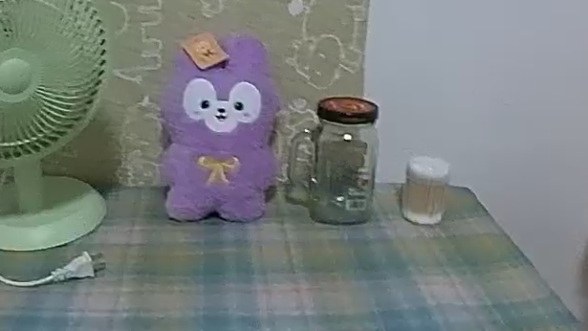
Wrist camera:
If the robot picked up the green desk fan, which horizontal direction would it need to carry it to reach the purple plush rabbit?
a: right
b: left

a

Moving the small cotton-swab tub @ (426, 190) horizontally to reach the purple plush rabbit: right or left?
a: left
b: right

a

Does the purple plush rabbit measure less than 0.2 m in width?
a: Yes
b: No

a

